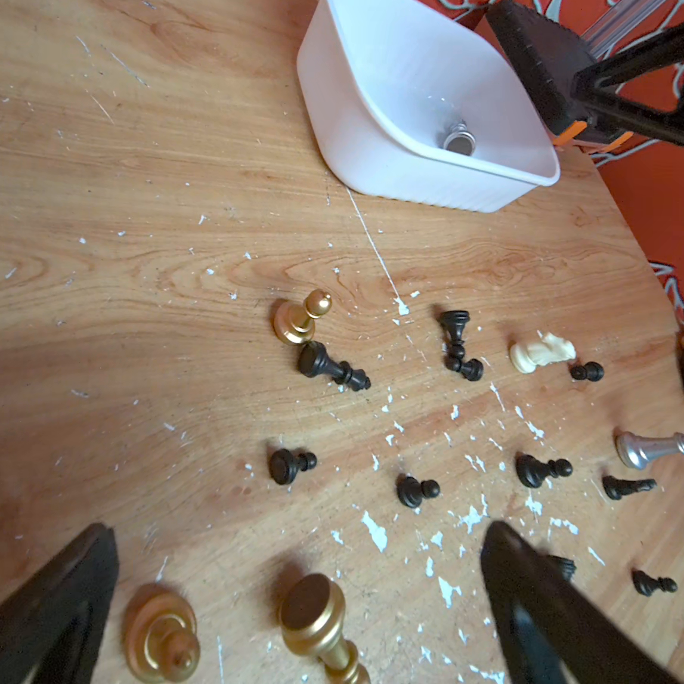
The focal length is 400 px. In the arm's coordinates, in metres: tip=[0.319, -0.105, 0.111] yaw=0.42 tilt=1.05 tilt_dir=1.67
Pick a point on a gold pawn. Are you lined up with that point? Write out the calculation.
Gold pawn: pixel (160, 634)
Going straight down, the gripper lands at: (188, 544)
Gap right in the picture ≈ -0.011 m
Gap up in the picture ≈ -0.027 m
Picture right, in the arm's axes = (cos(yaw), sin(yaw)) = (cos(0.42), sin(0.42)) = (0.913, 0.408)
Picture up, in the arm's axes = (-sin(yaw), cos(yaw)) = (-0.408, 0.913)
Move = gap right × picture right + gap up × picture up = -0.011 × (0.913, 0.408) + (-0.027) × (-0.408, 0.913) = (0.001, -0.029) m
Target = tip + move = (0.319, -0.105) + (0.001, -0.029) = (0.320, -0.134) m
Distance to move = √(0.001² + (-0.029)²) = 0.029 m
Lined up (within 0.02 m)? 0.029 ≥ 0.02, so no
